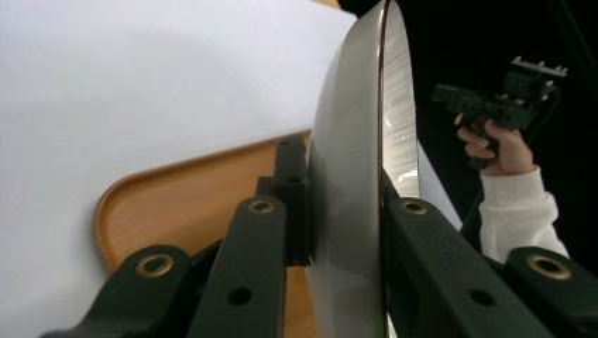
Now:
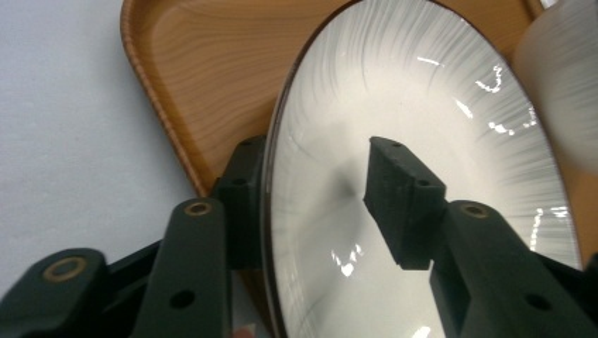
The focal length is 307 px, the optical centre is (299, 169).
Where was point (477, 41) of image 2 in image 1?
hidden
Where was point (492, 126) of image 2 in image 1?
hidden
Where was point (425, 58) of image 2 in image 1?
hidden
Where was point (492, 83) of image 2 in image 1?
hidden
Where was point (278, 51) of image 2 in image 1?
[191, 217]
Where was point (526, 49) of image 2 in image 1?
hidden
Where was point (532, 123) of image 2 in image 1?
hidden
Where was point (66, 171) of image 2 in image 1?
[50, 314]
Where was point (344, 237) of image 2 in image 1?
out of view
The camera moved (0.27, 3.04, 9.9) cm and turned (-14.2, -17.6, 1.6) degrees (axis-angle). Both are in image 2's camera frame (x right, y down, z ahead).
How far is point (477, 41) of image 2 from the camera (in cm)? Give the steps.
Same point in image 1: hidden, so can't triangulate
Depth by eye: about 15.5 cm
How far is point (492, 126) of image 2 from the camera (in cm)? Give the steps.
Same point in image 1: hidden, so can't triangulate
Depth by eye: about 16.8 cm
